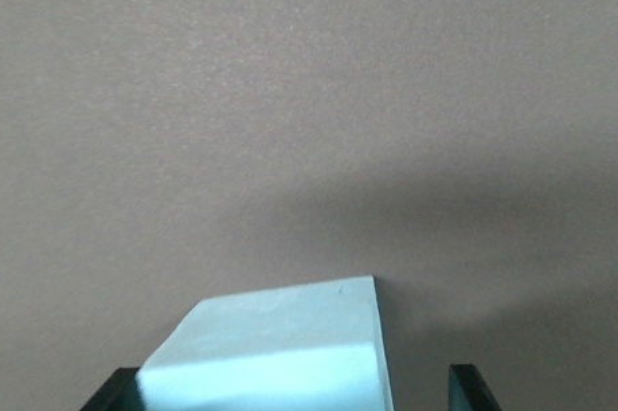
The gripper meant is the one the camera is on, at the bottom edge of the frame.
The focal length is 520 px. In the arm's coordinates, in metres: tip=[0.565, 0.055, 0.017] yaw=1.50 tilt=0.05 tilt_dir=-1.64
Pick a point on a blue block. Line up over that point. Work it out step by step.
Blue block: pixel (266, 391)
Going straight down, the gripper lands at: (299, 400)
Offset right in the picture ≈ -0.001 m
Offset up in the picture ≈ 0.024 m
Picture right, in the arm's axes = (cos(yaw), sin(yaw)) = (cos(1.50), sin(1.50)) = (0.071, 0.997)
Picture up, in the arm's axes = (-sin(yaw), cos(yaw)) = (-0.997, 0.071)
Move = offset right × picture right + offset up × picture up = -0.001 × (0.071, 0.997) + 0.024 × (-0.997, 0.071) = (-0.024, 0.001) m
New position = tip + move = (0.565, 0.055) + (-0.024, 0.001) = (0.541, 0.056) m
Distance to move = √((-0.024)² + 0.001²) = 0.024 m
Lined up already (within 0.02 m)? 0.024 ≥ 0.02, so no
